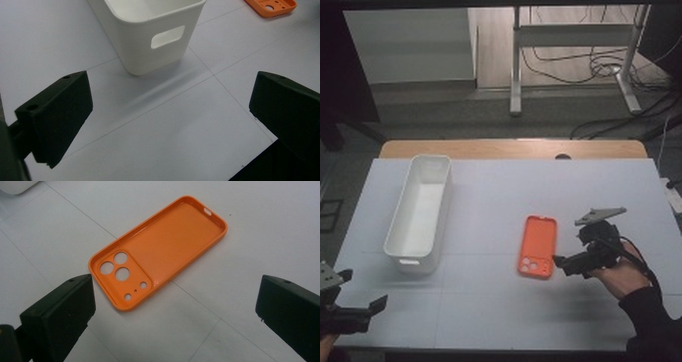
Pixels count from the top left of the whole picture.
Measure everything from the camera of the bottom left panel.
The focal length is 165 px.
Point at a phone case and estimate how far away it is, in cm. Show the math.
Position in the image: (158, 250)
Edge pixels: (102, 290), (207, 207)
Size in pixels = √((207 − 102)² + (290 − 207)²) = 134 px
True size ≈ 16.0 cm
Distance from the camera = focal length × true size / size in pixels = 165 × 16.0 / 134 = 19.7 cm
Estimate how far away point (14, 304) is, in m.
0.18
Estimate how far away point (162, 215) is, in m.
0.21
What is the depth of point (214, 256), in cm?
18.4
